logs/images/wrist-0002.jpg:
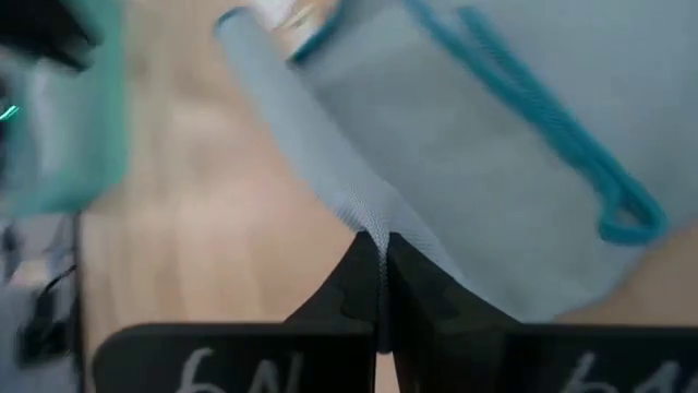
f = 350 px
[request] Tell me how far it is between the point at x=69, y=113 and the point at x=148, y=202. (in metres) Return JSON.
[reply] {"answer_m": 0.133}
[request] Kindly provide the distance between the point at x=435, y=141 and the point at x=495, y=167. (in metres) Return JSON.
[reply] {"answer_m": 0.030}
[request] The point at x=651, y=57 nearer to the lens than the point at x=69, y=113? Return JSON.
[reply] {"answer": true}
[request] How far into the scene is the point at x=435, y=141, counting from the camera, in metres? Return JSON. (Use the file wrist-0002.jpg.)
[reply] {"answer_m": 0.159}
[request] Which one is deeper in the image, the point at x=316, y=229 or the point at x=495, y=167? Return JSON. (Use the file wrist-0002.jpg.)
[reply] {"answer": "point at x=316, y=229"}
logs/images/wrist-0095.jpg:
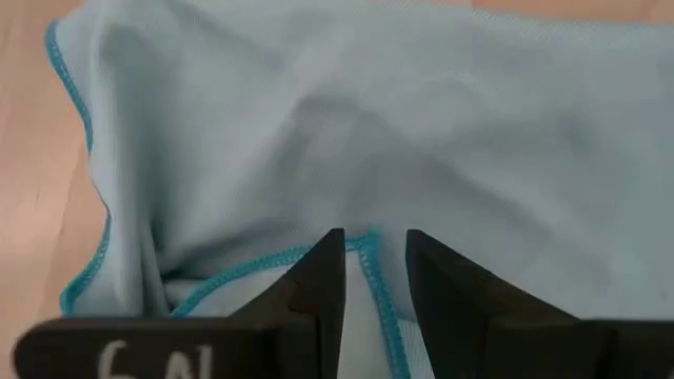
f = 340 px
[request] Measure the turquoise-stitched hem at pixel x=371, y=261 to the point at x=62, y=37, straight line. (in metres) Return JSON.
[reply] {"answer_m": 0.166}
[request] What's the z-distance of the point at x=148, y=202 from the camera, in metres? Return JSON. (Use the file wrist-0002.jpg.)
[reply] {"answer_m": 0.351}
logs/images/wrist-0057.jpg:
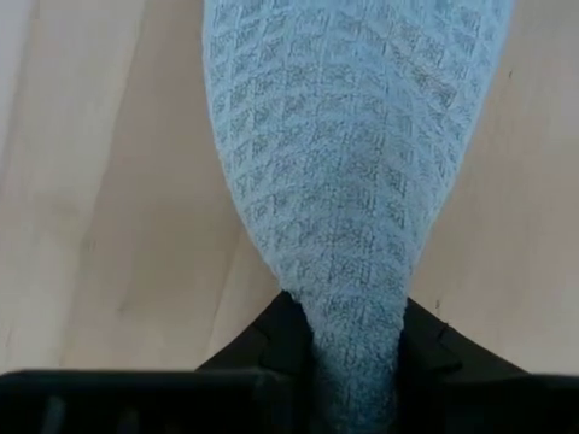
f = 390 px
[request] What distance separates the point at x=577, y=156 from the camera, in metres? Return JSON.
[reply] {"answer_m": 0.129}
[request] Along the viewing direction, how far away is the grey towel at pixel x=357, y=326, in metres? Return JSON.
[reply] {"answer_m": 0.081}
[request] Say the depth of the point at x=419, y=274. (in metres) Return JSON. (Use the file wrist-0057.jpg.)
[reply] {"answer_m": 0.133}
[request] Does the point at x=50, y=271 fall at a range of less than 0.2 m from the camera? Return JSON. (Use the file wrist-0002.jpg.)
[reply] {"answer": false}
